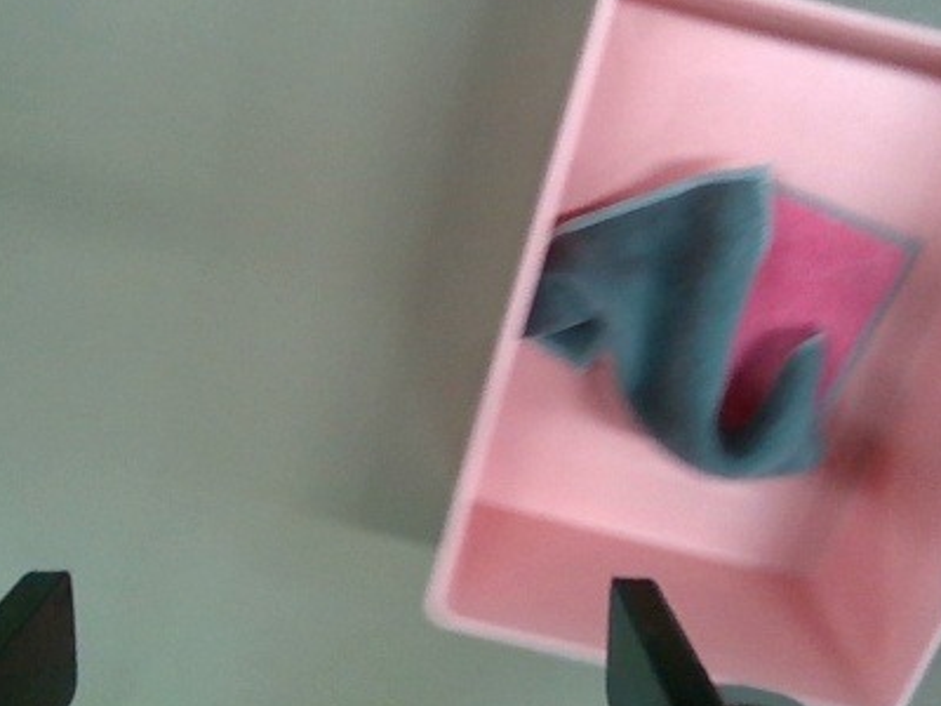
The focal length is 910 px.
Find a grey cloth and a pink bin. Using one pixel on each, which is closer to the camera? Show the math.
Grey cloth: at (648, 276), depth ≈ 46.5 cm
Pink bin: at (815, 587), depth ≈ 52.8 cm
Comparison: 46.5 < 52.8
Closer: grey cloth
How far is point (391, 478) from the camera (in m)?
0.54
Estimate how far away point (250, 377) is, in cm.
52.5
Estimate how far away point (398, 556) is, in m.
0.56
